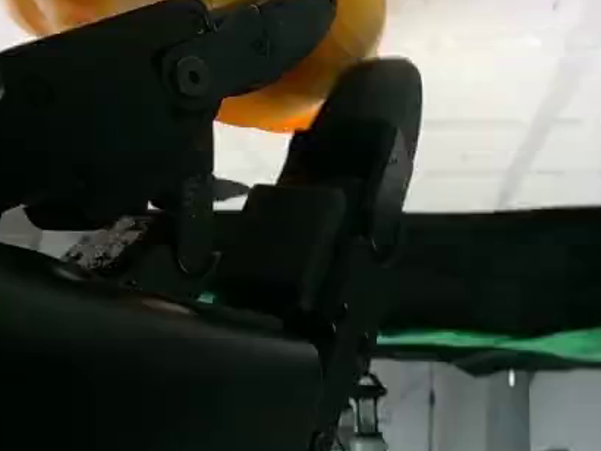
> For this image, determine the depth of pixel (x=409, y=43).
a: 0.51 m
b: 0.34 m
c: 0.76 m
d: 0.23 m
d
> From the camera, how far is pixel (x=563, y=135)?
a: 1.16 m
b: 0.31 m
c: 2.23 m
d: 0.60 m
b
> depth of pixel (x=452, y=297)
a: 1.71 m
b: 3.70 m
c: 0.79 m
c
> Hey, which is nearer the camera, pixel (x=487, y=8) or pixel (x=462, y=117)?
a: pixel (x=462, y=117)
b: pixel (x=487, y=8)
b
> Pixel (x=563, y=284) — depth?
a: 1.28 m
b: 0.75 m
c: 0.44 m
b
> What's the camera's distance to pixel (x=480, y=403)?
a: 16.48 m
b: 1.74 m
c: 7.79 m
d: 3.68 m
b
